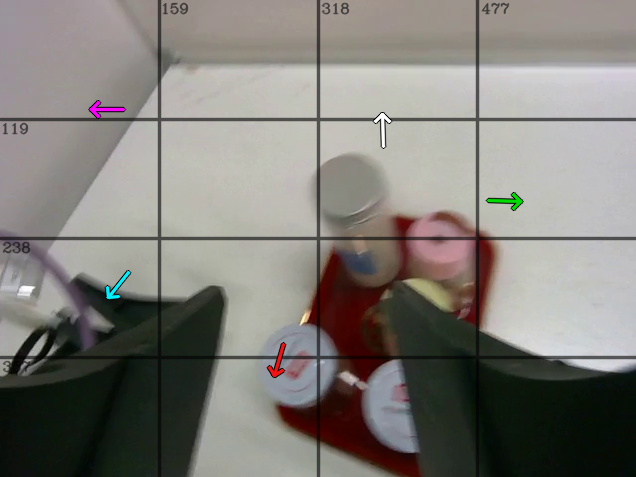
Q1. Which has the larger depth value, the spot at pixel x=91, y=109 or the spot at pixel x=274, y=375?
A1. The spot at pixel x=91, y=109

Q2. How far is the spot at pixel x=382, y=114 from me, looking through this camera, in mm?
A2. 532 millimeters

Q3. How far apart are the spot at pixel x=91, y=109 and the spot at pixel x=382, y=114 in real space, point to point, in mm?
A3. 512 millimeters

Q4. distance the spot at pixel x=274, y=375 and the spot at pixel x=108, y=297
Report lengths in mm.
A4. 152 millimeters

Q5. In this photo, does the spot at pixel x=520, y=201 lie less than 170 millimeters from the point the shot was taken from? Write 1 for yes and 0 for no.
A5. 0

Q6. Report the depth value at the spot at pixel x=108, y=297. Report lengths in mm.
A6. 319 millimeters

